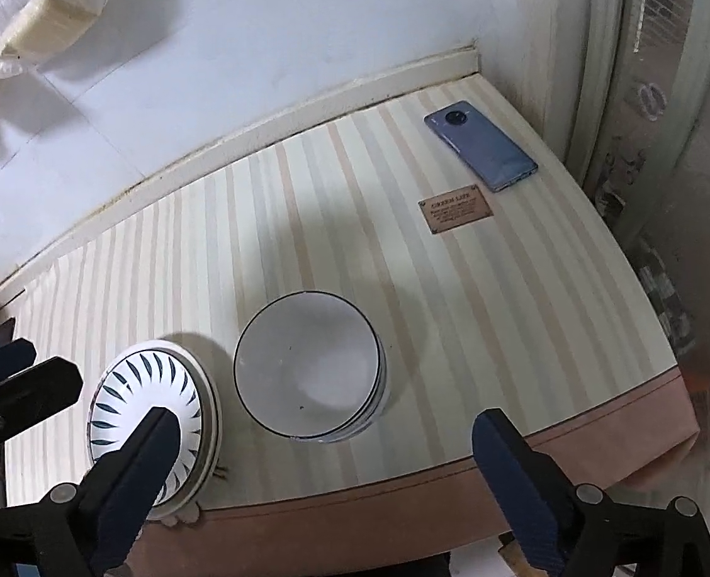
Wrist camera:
Prompt: The leaf-patterned bowl seen at (147, 389) — depth, in cm?
Response: 39.7

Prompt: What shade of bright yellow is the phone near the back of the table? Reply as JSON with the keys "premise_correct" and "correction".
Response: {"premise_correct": false, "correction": "The phone is not bright yellow; it is a greyish blue."}

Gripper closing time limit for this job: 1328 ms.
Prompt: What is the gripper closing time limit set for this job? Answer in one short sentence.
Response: The gripper closing time limit is 1328 ms.

Prompt: If I drew a straight line from point (607, 352) to the phone seen at (482, 146), how long would it be, in cm?
Response: 28.1

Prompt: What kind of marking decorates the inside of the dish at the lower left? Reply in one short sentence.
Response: Dark, leaf-like strokes are arranged in a ring around its inside.

Prompt: The phone seen at (482, 146) — depth, in cm?
Response: 44.5

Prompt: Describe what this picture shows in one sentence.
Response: Dark gripper fingers reach in over a tabletop holding a stack of plain white bowls, some patterned dishware and a phone, beside a pale wall.

